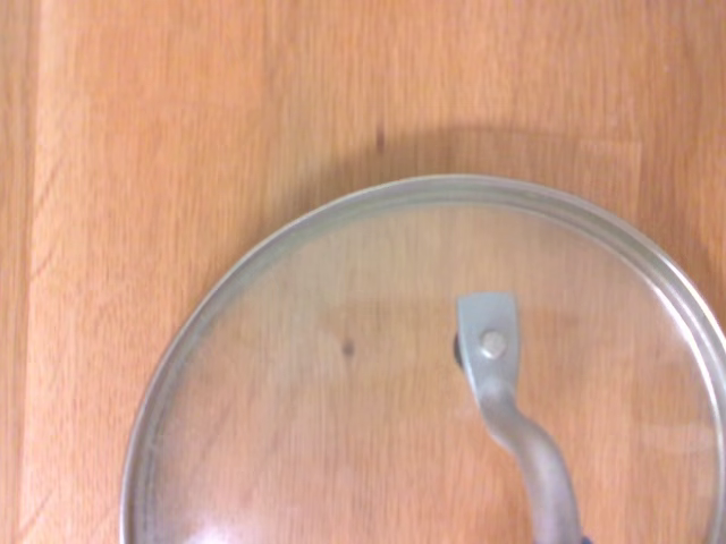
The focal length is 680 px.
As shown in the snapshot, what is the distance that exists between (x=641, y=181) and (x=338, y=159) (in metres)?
0.08

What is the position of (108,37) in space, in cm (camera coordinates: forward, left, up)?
(16.9, 6.5, 5.9)

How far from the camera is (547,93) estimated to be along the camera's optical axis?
0.18 metres

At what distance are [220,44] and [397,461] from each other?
0.386 ft

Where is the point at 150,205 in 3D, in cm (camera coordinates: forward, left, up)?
(17.3, 5.6, 1.8)

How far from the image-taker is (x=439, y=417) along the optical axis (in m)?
0.18

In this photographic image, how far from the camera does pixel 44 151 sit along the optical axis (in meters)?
0.17

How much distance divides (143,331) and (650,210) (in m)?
0.14

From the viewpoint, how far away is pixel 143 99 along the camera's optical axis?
0.17m

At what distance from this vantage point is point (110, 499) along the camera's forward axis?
179 mm

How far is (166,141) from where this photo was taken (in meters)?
0.17

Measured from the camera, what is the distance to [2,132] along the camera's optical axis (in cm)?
16.9

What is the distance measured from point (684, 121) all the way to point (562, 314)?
6.1 centimetres

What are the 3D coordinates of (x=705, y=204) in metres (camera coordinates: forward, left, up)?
(0.185, -0.089, 0.019)

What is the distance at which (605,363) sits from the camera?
0.18 metres

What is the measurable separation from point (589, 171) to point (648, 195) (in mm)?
17

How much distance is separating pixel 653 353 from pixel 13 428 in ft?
0.56

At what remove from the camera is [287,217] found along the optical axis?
6.95 inches
